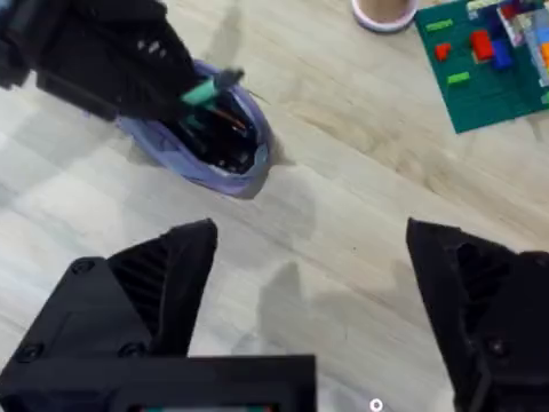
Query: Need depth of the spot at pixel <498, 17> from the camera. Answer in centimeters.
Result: 45.6 cm
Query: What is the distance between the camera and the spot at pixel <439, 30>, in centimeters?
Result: 48.0 cm
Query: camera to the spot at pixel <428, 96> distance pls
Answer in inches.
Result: 18.5 in
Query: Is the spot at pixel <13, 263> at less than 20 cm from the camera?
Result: no
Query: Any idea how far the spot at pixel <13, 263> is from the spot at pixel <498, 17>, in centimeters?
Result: 59.8 cm
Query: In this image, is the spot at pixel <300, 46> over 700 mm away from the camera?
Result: no
